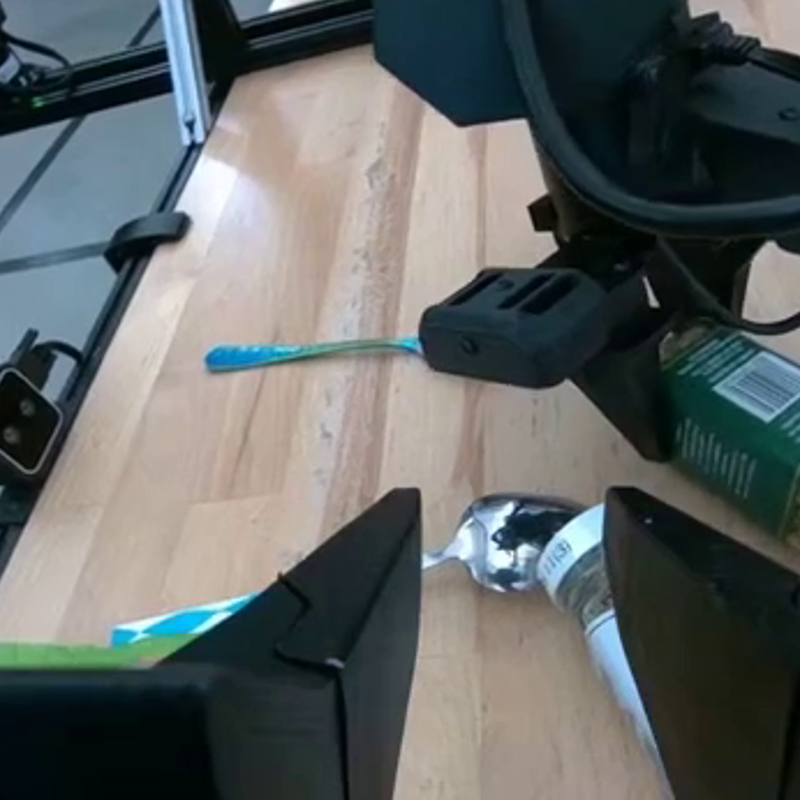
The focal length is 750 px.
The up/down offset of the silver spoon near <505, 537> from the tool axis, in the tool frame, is 9.3 centimetres down.
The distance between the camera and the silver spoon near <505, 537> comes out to 27.5 centimetres.
